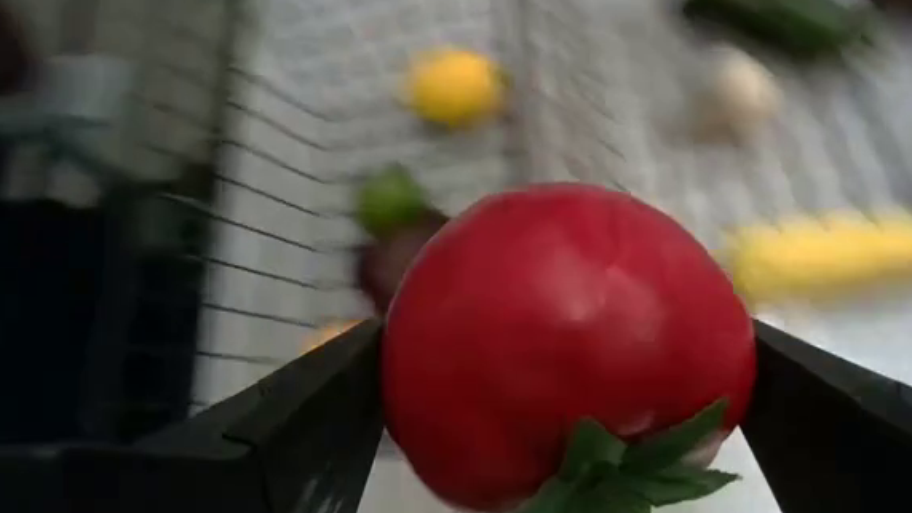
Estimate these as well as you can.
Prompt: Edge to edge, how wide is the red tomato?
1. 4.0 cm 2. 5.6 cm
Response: 1. 4.0 cm

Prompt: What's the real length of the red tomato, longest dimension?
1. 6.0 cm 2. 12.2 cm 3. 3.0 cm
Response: 1. 6.0 cm

